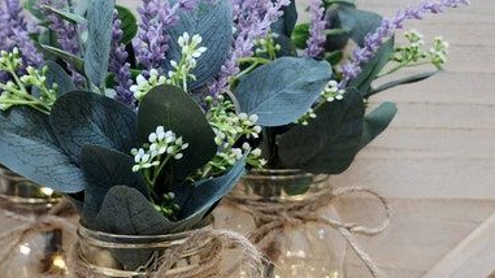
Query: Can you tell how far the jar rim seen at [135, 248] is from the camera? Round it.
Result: 66 centimetres
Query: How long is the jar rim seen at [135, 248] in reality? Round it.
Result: 7 centimetres
